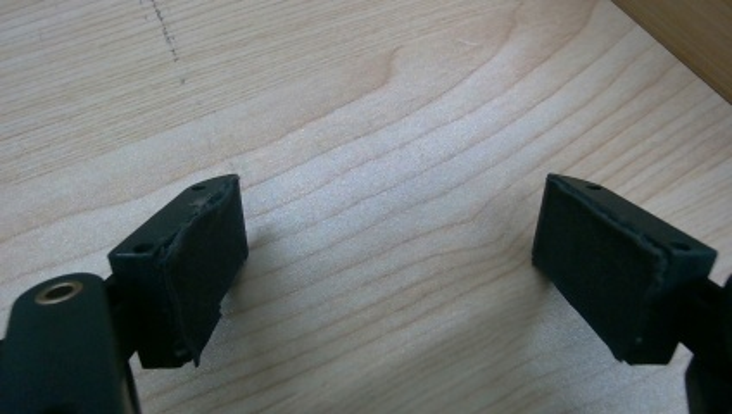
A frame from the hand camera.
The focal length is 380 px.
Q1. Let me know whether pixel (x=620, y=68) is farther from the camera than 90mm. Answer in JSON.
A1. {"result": true}

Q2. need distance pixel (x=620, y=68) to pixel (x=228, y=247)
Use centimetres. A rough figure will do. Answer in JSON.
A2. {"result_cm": 14}

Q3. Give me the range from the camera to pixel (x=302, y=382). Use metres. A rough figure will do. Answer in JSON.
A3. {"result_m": 0.09}

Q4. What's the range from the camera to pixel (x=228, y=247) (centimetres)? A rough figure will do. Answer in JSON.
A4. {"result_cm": 8}

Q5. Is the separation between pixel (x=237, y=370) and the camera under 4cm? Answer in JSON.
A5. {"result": false}

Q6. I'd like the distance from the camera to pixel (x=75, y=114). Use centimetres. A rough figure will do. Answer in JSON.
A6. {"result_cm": 12}

